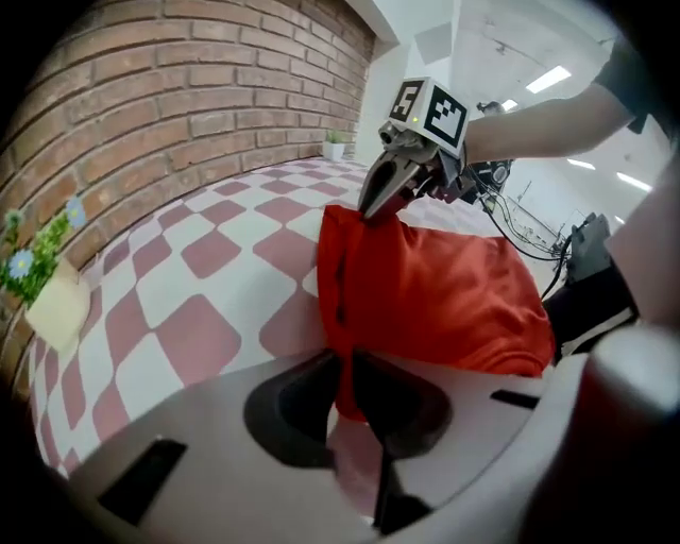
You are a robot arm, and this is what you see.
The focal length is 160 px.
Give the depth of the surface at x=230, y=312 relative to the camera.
12.8 centimetres
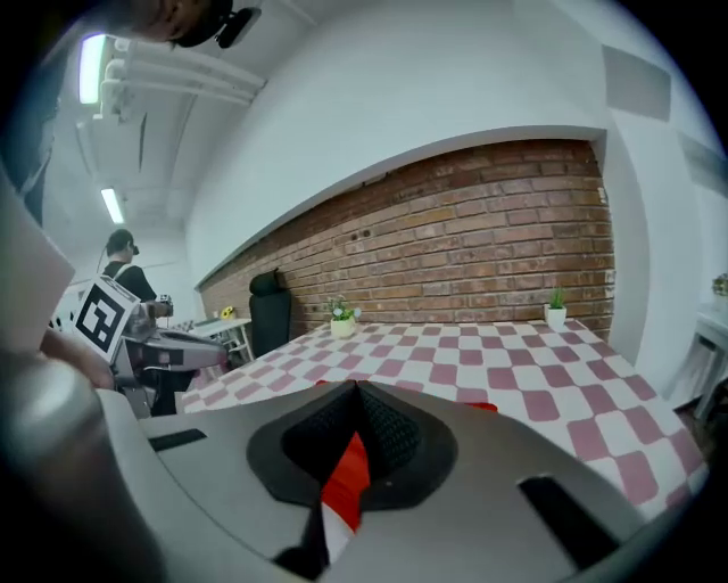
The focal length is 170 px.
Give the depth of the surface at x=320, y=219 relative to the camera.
90.7 centimetres
